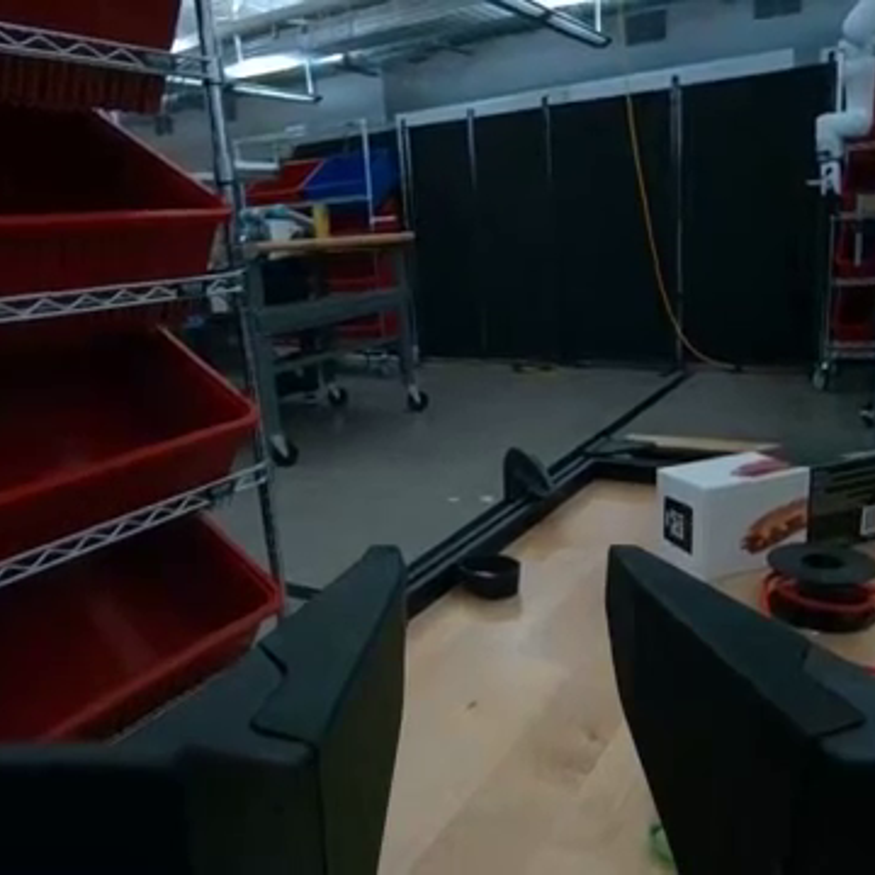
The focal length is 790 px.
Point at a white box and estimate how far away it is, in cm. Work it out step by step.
Position in the image: (735, 497)
Endpoints: (662, 516), (808, 516)
Span in the image = 808 − 662 = 146 px
Actual span ≈ 10.6 cm
Distance = focal length × actual span / span in the image = 790 × 10.6 / 146 = 57.4 cm
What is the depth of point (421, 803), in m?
0.366
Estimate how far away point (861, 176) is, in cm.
290.3
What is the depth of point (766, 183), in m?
4.055
